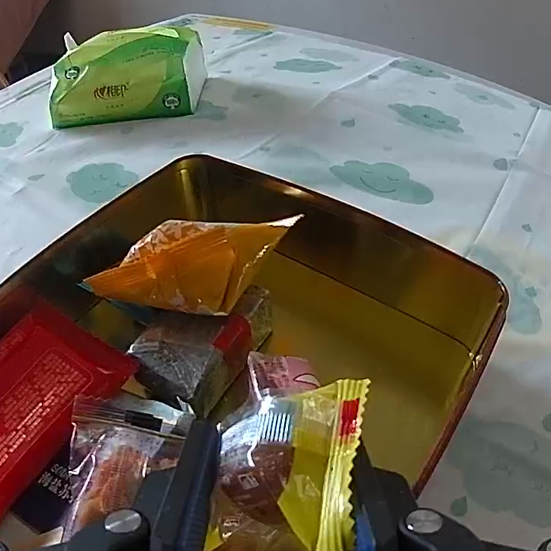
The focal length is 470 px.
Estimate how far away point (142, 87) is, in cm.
34.8
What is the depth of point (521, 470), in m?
0.168
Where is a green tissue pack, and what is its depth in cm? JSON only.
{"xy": [129, 74], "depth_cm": 34.5}
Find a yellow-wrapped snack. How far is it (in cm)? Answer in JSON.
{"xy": [193, 267], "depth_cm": 17.5}
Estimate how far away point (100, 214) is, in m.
0.206
